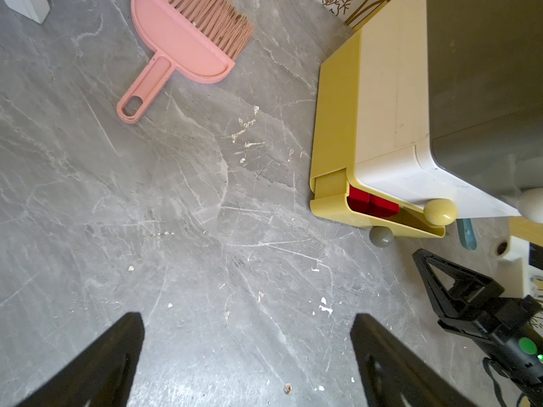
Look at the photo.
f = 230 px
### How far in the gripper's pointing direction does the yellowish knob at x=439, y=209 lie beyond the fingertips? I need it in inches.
5.8in.

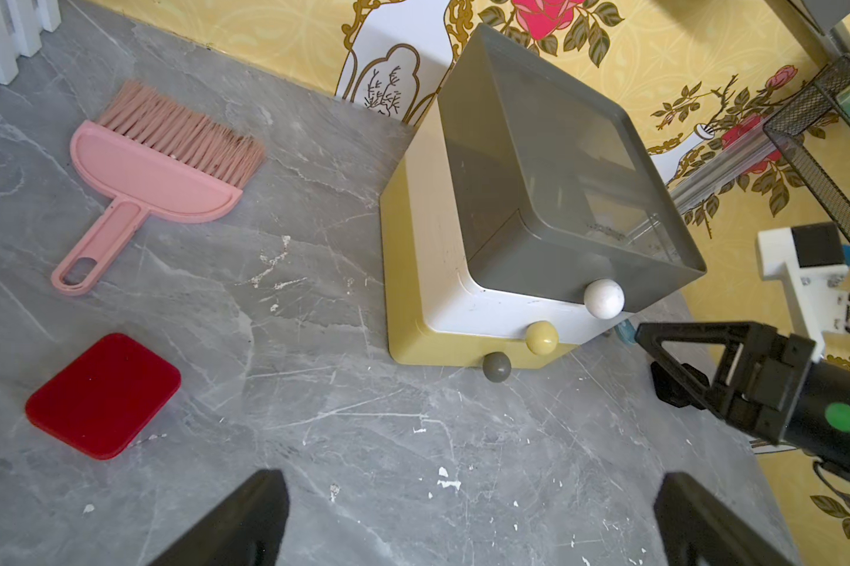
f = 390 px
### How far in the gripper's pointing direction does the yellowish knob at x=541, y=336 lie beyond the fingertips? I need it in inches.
8.7in.

